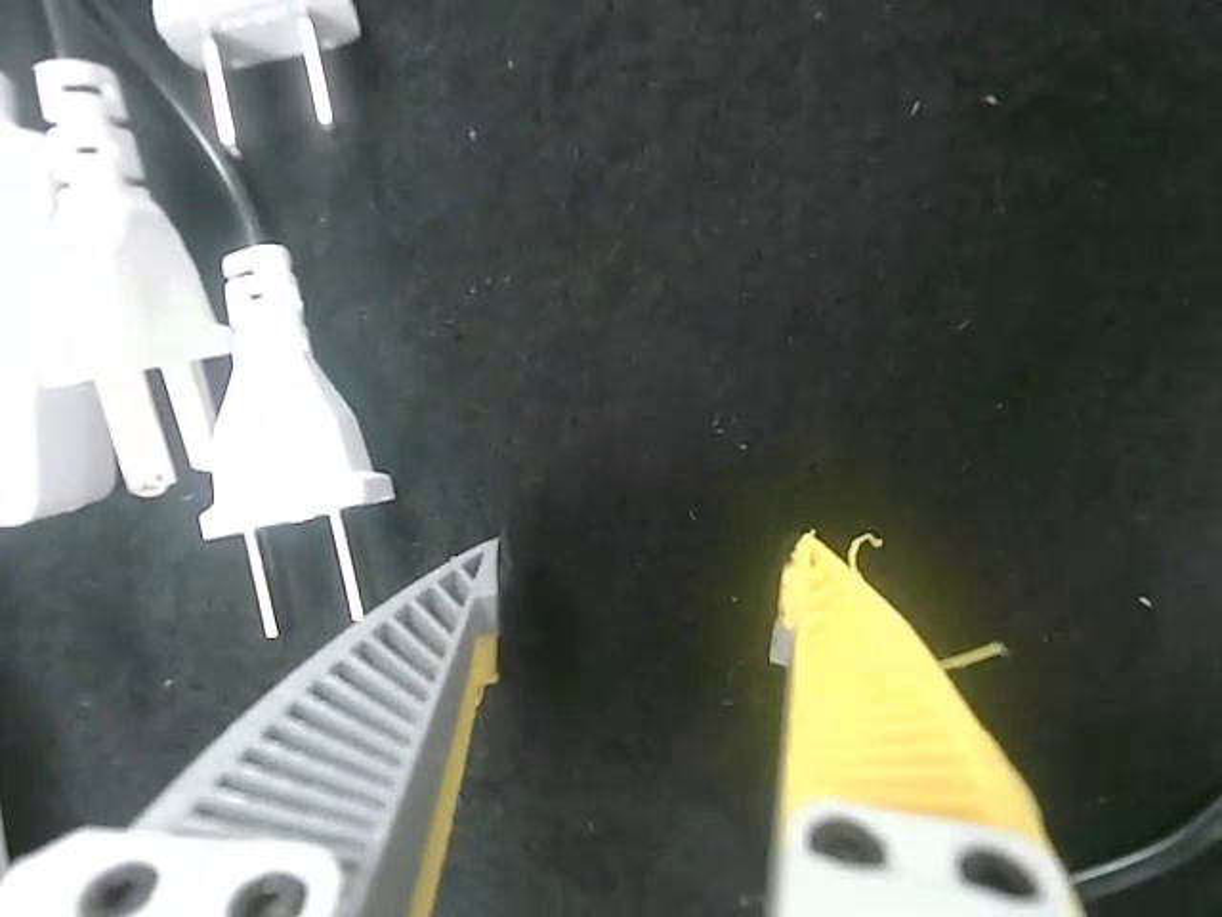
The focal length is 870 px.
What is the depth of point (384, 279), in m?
0.126
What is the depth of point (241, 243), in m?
0.121
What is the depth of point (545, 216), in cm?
12.6
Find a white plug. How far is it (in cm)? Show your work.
Position in the image: (291, 457)
Edge pixels: (215, 436), (365, 449)
Apparent span = √((365 − 215)² + (449 − 436)²) = 151 px
True span ≈ 1.9 cm
Depth = focal length × true span ÷ apparent span = 870 × 1.9 ÷ 151 = 10.9 cm
